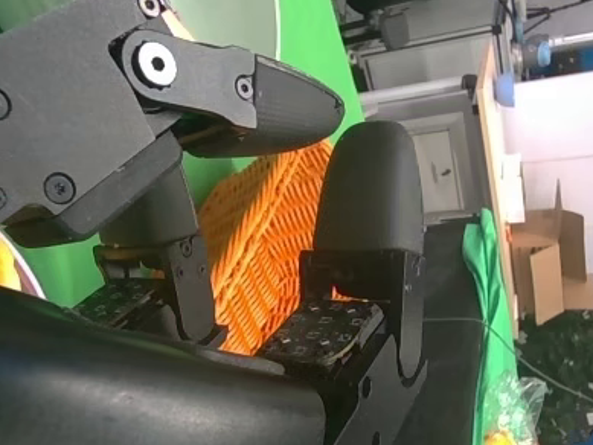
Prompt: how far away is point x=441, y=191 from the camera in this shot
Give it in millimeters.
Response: 2578 millimeters.

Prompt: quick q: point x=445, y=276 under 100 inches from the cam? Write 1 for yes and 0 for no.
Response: 1

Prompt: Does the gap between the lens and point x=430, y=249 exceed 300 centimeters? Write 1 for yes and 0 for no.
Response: 0

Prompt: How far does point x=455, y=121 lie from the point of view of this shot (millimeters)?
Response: 2437 millimeters.

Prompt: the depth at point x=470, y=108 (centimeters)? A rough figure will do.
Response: 243 centimeters.

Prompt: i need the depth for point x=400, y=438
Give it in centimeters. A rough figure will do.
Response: 101 centimeters.

